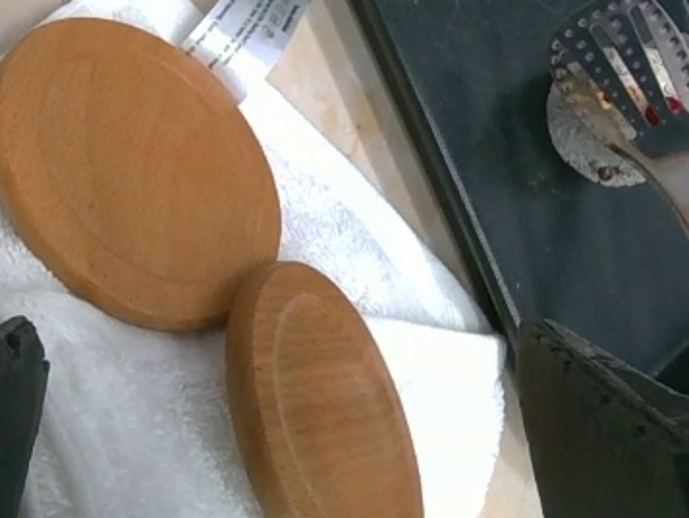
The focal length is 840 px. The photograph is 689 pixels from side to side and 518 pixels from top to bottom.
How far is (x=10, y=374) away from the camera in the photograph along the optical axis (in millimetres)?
126

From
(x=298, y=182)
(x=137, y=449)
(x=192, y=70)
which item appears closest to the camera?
(x=137, y=449)

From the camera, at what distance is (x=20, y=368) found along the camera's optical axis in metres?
0.13

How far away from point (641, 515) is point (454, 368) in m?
0.18

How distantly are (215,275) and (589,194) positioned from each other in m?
0.20

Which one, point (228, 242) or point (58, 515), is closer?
point (58, 515)

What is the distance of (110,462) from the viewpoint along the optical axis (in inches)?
6.02

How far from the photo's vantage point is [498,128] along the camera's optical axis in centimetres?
33.3

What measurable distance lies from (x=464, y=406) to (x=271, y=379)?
103mm

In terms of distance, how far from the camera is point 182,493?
0.17 meters

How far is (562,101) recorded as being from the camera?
334 mm

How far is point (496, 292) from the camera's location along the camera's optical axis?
11.30 inches

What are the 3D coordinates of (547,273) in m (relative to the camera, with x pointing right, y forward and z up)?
(0.079, 0.336, -0.005)

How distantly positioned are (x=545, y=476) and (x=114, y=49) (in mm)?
156

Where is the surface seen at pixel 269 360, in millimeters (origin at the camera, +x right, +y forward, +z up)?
(-18, 199, -24)

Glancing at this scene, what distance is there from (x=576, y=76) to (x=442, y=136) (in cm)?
6.3

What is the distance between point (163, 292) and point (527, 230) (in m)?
0.18

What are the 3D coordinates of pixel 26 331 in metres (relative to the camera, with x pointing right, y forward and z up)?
(-0.053, 0.135, -0.012)

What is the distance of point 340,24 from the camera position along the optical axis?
294 millimetres

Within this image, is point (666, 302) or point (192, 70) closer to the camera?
point (192, 70)

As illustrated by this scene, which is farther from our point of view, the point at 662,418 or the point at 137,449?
the point at 137,449

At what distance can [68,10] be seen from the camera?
8.76 inches

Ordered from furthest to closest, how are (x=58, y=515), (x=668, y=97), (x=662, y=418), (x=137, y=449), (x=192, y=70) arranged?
(x=668, y=97), (x=192, y=70), (x=137, y=449), (x=58, y=515), (x=662, y=418)
